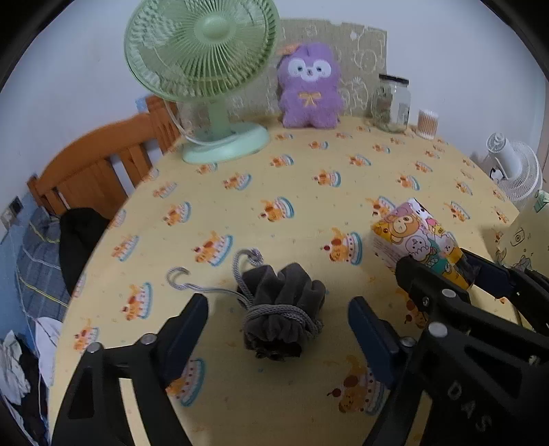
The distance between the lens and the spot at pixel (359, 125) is 42 cm.
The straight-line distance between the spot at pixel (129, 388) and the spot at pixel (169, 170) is 33 cm.
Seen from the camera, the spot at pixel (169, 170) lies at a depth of 32 cm.
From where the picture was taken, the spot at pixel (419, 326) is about 12 cm away.
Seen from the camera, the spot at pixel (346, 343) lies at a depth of 12 cm.
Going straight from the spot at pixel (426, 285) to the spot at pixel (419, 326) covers 7 cm.
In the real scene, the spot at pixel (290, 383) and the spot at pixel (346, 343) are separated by 4 cm, point to point.
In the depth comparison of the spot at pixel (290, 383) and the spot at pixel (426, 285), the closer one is the spot at pixel (426, 285).
